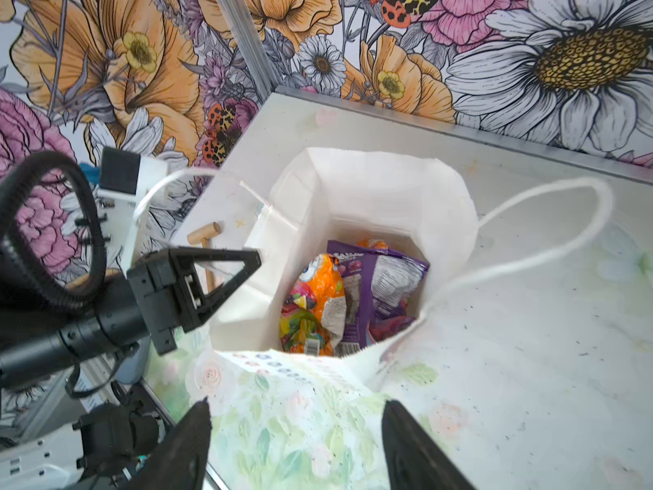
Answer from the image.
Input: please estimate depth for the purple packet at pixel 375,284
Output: 32.7cm
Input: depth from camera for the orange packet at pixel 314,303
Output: 30.3cm
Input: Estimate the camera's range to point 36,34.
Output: 38.1cm
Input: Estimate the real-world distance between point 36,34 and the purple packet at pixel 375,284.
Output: 60.0cm
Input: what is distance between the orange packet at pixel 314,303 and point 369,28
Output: 48.5cm
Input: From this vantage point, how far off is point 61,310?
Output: 17.4cm
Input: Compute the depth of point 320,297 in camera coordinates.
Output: 30.1cm
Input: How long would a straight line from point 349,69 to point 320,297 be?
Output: 51.9cm
